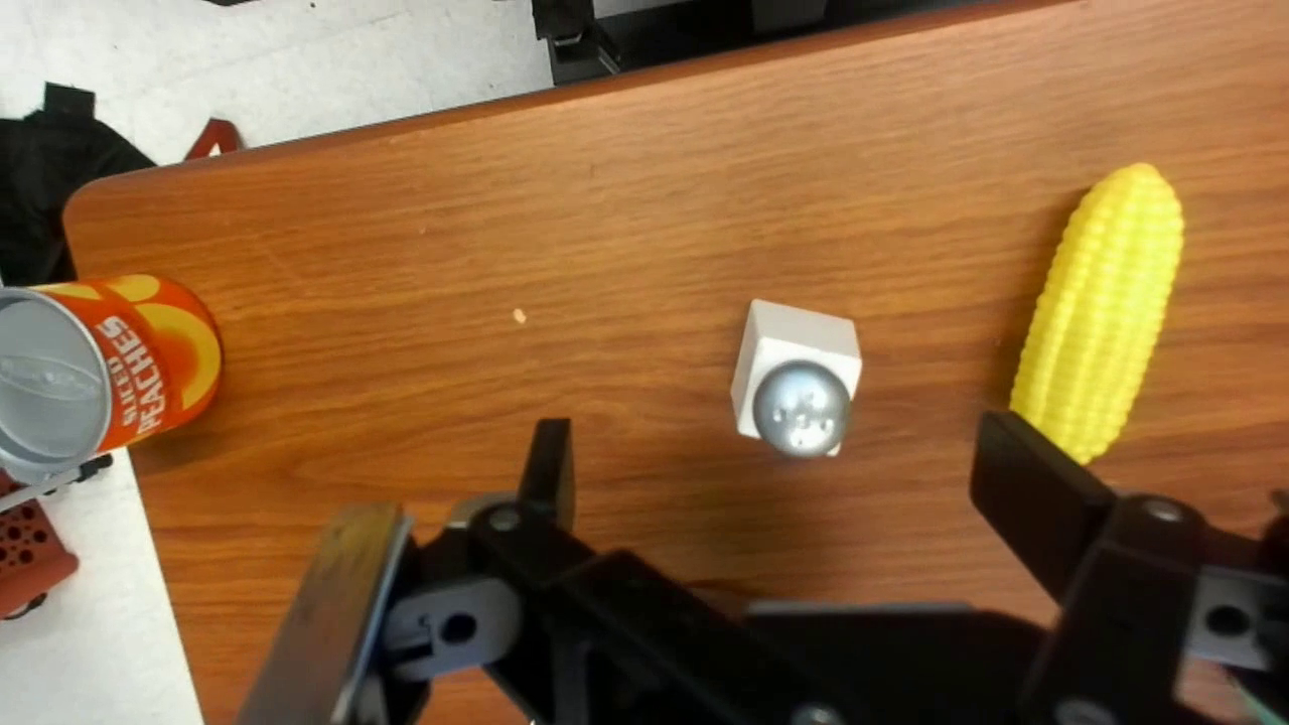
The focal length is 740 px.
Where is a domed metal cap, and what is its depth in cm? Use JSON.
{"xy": [803, 396], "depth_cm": 19.5}
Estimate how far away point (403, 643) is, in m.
0.090
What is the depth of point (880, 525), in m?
0.281
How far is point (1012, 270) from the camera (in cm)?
25.6
